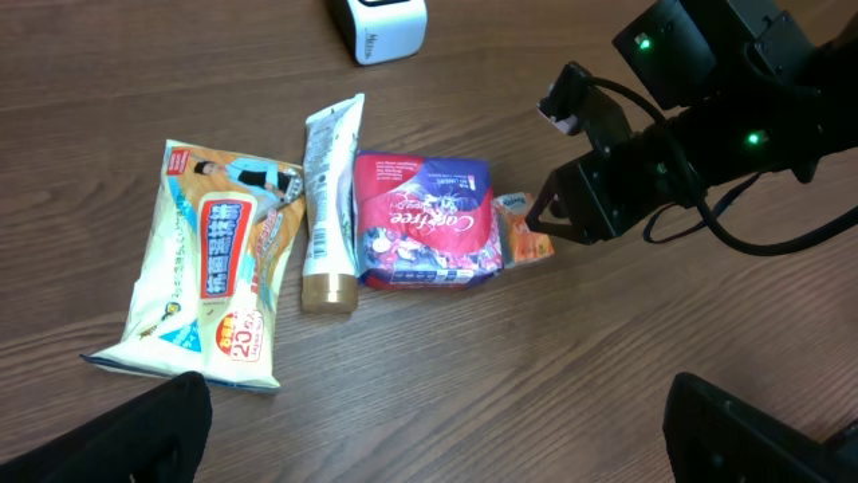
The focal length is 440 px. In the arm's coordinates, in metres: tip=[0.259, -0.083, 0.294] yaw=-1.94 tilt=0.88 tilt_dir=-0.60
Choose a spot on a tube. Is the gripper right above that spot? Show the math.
Tube: at (329, 294)
Where the gripper would land: (331, 417)
Gap right in the image ≈ -0.014 m
Gap up in the image ≈ 0.093 m
Image right, in the arm's axes = (cos(yaw), sin(yaw)) = (cos(-1.94), sin(-1.94)) = (-0.361, -0.933)
Image up, in the arm's axes = (-sin(yaw), cos(yaw)) = (0.933, -0.361)
Move = gap right * image right + gap up * image up = -0.014 * (-0.361, -0.933) + 0.093 * (0.933, -0.361) = (0.092, -0.021) m
Target = tip + move = (0.259, -0.083) + (0.092, -0.021) = (0.351, -0.104) m
Distance to move = sqrt(0.092^2 + (-0.021)^2) = 0.094 m
Lined up (within 0.02 m)? 0.094 >= 0.02, so no
